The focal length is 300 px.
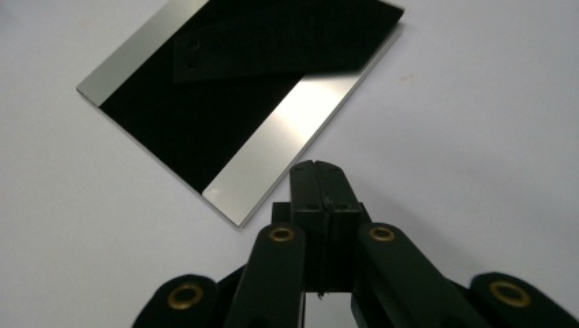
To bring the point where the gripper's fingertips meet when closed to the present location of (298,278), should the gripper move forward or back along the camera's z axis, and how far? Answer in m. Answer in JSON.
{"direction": "back", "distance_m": 0.057}

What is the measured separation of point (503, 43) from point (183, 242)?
22.4 cm

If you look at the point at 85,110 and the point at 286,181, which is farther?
the point at 85,110

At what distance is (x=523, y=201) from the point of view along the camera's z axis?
0.15 metres

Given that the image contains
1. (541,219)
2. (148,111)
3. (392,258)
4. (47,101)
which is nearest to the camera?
(392,258)

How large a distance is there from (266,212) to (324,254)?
8.9 centimetres

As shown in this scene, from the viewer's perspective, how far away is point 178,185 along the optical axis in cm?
17.5

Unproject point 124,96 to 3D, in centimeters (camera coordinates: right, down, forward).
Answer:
(-11.2, -4.6, 20.1)

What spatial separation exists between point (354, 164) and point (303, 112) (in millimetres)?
43

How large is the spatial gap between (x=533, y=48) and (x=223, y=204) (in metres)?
0.20

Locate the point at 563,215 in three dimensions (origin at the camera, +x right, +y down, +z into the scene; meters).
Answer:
(0.133, 0.025, 0.143)

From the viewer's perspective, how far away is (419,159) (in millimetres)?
161

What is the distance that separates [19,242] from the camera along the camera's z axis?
175mm

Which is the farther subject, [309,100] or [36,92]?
[36,92]

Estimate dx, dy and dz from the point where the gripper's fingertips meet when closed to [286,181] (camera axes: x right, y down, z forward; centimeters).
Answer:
(-1.0, 0.3, 5.6)

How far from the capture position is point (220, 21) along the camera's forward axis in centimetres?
21.1

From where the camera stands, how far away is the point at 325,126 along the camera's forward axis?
0.18m

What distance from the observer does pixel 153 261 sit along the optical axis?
16.0 centimetres

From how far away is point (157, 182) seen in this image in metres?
0.18

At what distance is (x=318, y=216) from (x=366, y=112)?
0.381 feet

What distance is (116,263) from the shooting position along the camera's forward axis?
0.533ft

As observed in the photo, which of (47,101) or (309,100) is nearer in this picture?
(309,100)

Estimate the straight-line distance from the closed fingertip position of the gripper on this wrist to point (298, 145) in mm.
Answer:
61

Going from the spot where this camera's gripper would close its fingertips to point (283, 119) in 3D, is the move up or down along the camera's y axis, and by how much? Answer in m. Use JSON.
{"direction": "up", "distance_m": 0.033}

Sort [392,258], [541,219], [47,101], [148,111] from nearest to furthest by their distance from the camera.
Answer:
[392,258], [541,219], [148,111], [47,101]

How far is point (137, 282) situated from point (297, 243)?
0.431 feet

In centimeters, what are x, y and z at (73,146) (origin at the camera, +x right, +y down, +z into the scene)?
(-14.3, -1.1, 19.5)
